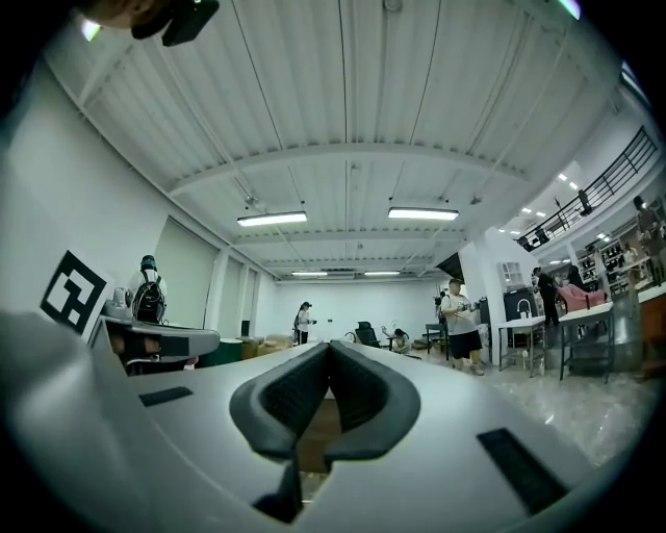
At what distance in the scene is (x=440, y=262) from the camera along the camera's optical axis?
164.81 inches

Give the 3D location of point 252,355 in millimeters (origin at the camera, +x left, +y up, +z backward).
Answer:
(1798, -2071, -3009)

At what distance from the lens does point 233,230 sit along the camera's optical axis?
3.069 metres

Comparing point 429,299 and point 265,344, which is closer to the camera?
point 265,344

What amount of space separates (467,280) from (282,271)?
5.166m

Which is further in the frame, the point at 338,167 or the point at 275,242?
the point at 275,242

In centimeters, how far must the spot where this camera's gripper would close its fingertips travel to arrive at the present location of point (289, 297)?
512.6

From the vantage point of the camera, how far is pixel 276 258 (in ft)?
14.933

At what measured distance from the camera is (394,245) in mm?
3736

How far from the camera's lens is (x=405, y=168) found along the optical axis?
1.696 meters

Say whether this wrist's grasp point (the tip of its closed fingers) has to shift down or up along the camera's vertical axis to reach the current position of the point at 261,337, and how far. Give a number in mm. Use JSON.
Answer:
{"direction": "down", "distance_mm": 1873}

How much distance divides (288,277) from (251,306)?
1.504m

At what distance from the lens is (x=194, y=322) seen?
7.955ft

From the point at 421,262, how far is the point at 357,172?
11.998ft

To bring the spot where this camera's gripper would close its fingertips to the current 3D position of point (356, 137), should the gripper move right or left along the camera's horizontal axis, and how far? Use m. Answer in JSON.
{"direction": "right", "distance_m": 0.261}

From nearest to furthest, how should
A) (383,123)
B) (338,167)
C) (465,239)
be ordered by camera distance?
(383,123) → (338,167) → (465,239)

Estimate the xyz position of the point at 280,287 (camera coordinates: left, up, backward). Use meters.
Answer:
(1.734, -0.812, -5.062)

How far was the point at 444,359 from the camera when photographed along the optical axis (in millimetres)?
2819

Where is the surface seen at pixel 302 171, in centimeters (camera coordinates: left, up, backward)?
(38.1, 117.5, -180.8)

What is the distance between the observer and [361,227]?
3.061 m

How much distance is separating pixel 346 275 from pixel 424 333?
318.8 cm

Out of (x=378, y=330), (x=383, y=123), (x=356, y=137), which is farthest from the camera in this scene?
(x=378, y=330)

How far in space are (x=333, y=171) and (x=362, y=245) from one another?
216.4cm

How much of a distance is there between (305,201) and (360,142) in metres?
1.224

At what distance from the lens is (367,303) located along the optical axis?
4.725m

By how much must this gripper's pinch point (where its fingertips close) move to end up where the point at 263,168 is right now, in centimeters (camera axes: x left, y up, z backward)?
(75.5, 111.6, -140.1)

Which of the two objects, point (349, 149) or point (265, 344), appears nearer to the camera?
point (349, 149)
